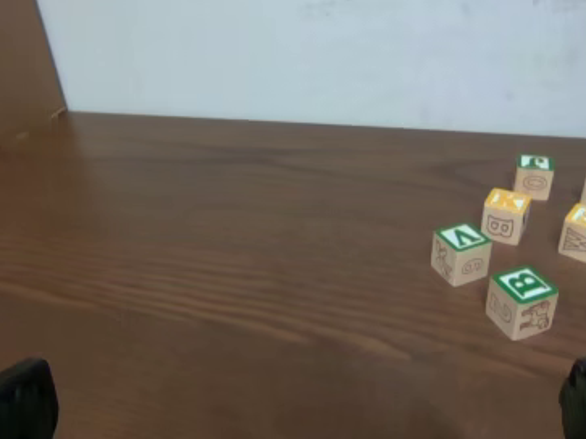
Pixel x=244, y=76 — depth? In cm, please. 63.9
Pixel x=212, y=309 — depth? In cm, please. 36.9
Pixel x=446, y=267 — depth? In cm, please. 37.1
Pixel x=157, y=268 — depth? In cm, please. 41.2
Pixel x=186, y=58 — depth? In cm, please. 65.0
Pixel x=223, y=184 — depth? In cm, please. 52.3
I want to know how far pixel x=252, y=20 is from the camera. In cm, please. 60.0
Any idea how far pixel x=244, y=76 is from pixel x=223, y=184? In cm, please. 18.2
